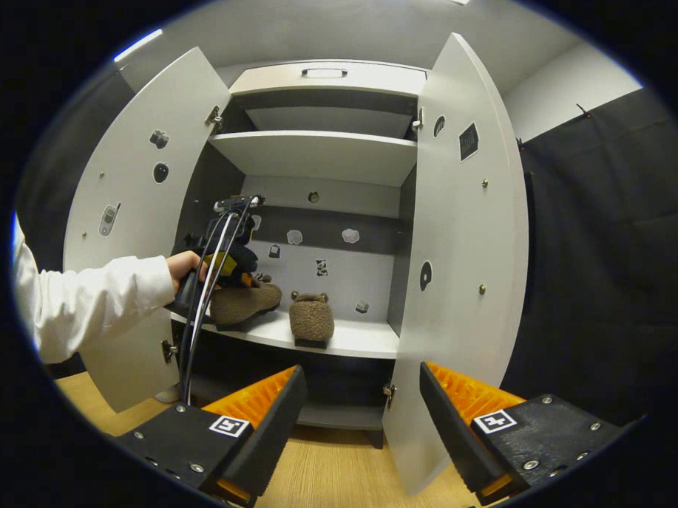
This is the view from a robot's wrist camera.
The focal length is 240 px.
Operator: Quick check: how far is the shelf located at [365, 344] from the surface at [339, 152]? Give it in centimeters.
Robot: It comes to 48.3 cm.
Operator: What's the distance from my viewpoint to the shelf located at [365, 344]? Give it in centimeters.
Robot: 41.1 cm or so.
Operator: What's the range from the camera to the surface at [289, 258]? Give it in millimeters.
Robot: Estimated at 692 mm.
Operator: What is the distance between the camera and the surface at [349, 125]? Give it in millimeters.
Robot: The depth is 603 mm.
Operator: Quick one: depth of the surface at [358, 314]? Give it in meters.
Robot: 0.668 m.
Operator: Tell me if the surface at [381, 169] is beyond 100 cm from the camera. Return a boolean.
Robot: false
